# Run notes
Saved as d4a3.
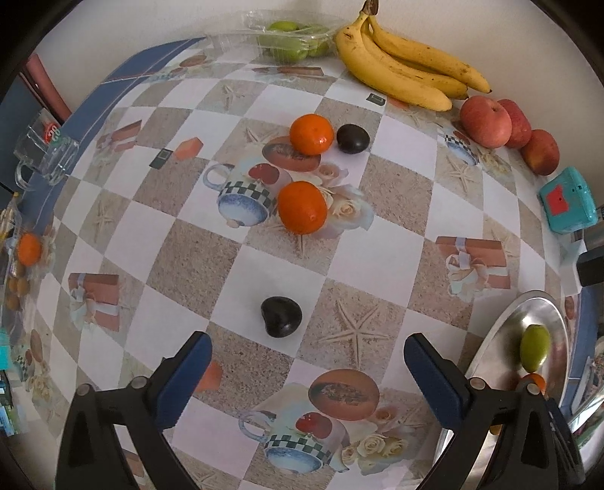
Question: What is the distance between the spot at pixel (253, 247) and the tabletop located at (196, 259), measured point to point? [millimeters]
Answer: approx. 46 mm

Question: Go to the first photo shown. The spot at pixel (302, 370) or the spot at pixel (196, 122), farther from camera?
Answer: the spot at pixel (196, 122)

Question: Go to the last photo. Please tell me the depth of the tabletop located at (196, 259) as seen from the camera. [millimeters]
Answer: approx. 165 mm

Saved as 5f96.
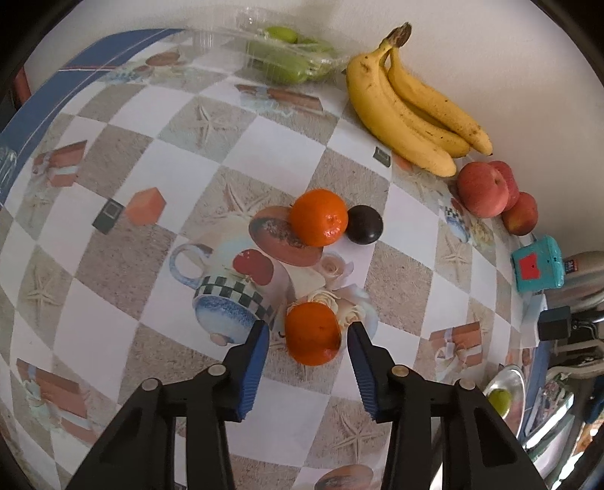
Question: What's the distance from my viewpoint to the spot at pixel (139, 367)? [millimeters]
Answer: approx. 106 mm

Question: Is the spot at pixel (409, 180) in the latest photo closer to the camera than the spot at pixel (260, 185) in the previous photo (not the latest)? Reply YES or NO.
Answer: NO

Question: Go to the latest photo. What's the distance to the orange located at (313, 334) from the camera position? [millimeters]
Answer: approx. 113 mm

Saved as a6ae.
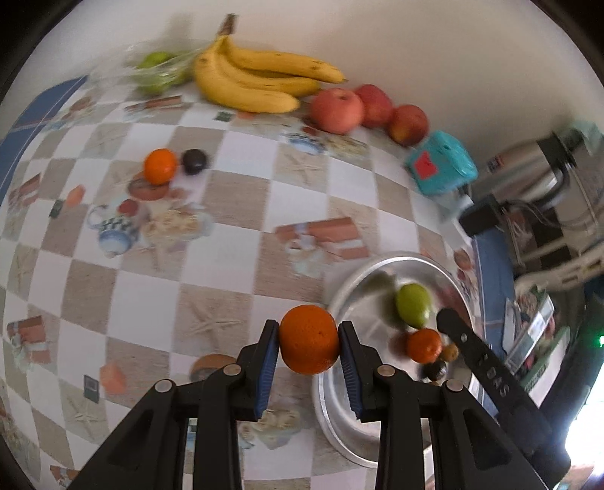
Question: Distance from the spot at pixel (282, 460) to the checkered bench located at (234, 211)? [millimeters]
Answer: approx. 247 mm

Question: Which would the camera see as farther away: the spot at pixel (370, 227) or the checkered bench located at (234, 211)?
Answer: the spot at pixel (370, 227)

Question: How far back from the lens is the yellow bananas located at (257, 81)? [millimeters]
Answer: approx. 244 mm

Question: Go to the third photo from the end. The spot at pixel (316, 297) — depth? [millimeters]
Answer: approx. 162 mm

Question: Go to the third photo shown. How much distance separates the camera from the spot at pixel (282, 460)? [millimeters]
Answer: approx. 160 mm

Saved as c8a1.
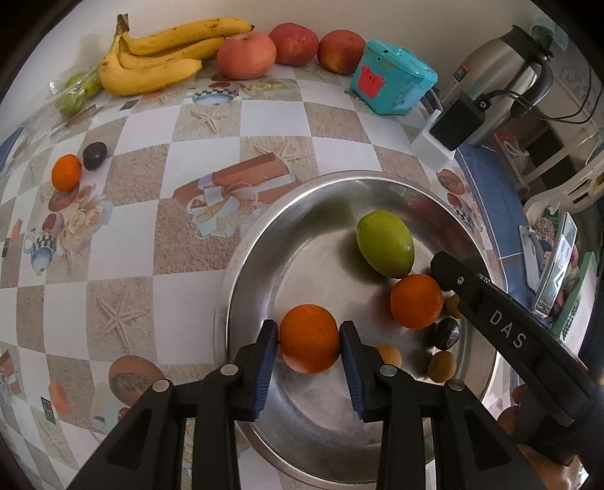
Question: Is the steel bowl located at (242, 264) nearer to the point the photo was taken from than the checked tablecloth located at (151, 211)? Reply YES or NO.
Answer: YES

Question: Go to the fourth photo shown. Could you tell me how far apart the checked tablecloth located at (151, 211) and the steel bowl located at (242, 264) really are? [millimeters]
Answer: approx. 98 mm

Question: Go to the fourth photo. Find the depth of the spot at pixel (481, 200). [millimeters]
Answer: approx. 247 mm

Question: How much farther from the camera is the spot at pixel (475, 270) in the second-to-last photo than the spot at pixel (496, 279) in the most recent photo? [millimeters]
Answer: 115 mm

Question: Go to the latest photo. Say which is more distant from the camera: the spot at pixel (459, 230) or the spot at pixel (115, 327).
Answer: the spot at pixel (459, 230)

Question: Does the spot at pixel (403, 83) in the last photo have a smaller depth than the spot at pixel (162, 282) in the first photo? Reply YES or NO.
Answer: NO

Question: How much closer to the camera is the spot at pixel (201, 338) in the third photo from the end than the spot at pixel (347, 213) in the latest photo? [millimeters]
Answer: 46 mm

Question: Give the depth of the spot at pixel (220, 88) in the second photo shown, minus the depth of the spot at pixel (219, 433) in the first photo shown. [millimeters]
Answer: 34 mm

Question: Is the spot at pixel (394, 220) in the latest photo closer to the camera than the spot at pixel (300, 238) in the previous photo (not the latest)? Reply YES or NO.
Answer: YES

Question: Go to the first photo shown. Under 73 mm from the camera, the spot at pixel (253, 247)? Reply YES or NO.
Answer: NO

